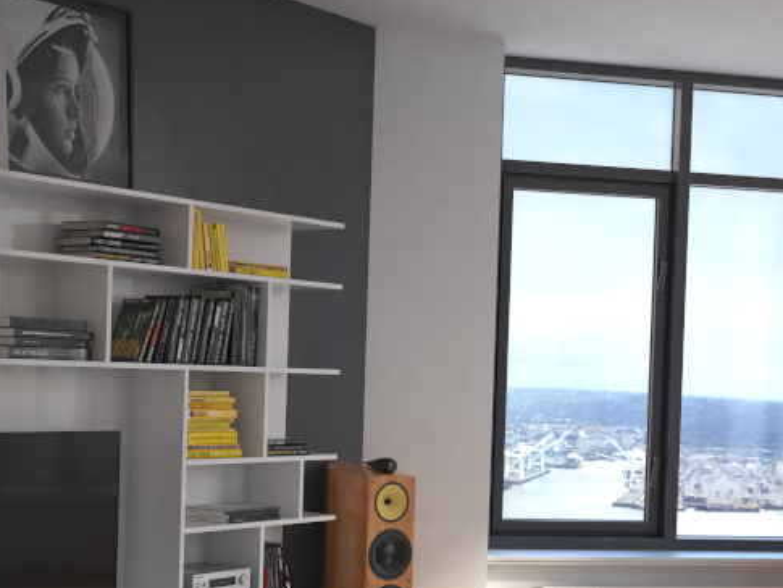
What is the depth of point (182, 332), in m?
5.271
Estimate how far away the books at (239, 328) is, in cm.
558.3
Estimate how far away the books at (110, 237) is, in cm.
510.7
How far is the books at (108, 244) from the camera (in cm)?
511.9
